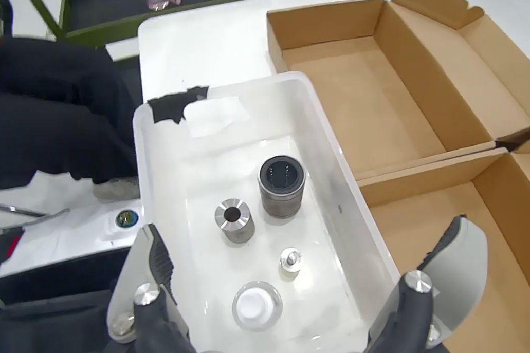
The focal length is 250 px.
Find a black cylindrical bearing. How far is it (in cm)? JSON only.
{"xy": [281, 190], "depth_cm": 25.6}
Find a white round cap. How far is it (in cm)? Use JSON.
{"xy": [256, 307], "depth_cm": 16.2}
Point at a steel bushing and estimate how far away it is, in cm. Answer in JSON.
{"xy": [235, 220], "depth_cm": 27.5}
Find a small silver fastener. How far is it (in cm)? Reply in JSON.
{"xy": [292, 260], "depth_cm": 25.4}
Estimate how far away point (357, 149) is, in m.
0.36
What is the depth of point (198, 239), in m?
0.30
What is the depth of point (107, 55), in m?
0.58
